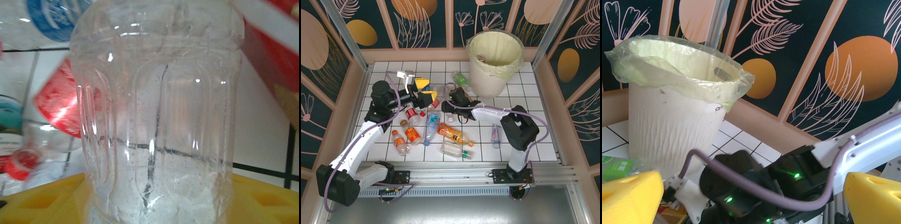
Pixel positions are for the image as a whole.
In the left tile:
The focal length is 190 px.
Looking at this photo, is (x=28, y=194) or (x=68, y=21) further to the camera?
(x=68, y=21)

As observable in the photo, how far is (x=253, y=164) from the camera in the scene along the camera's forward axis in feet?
0.440

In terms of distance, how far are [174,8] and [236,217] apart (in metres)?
0.088

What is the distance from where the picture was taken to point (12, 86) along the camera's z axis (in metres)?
0.254

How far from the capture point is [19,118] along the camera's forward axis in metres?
0.227

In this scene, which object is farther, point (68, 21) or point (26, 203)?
point (68, 21)

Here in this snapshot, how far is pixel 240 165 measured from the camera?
0.137 metres

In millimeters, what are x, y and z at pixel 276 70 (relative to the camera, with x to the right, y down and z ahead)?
(69, -24, 100)

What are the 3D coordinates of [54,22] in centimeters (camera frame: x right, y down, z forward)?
(-9.2, -8.9, 17.7)

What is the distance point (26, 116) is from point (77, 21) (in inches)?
5.77

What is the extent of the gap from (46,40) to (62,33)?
84mm

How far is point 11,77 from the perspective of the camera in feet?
0.857

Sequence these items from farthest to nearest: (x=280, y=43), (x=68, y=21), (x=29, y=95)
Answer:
(x=29, y=95) → (x=68, y=21) → (x=280, y=43)

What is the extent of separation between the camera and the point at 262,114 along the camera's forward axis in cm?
13.7

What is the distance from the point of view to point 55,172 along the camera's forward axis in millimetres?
207

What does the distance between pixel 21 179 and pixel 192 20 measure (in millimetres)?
199

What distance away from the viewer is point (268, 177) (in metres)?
0.129
